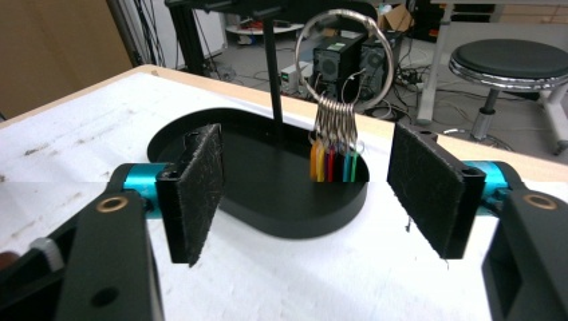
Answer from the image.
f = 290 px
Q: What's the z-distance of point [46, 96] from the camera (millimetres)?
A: 1597
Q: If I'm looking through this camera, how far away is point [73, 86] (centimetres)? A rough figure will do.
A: 168
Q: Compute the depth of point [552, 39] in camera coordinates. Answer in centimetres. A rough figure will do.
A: 143
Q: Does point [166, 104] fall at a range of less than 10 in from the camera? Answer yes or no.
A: No
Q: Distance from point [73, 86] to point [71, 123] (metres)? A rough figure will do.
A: 1.48
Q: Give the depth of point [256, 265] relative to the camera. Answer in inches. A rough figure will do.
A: 11
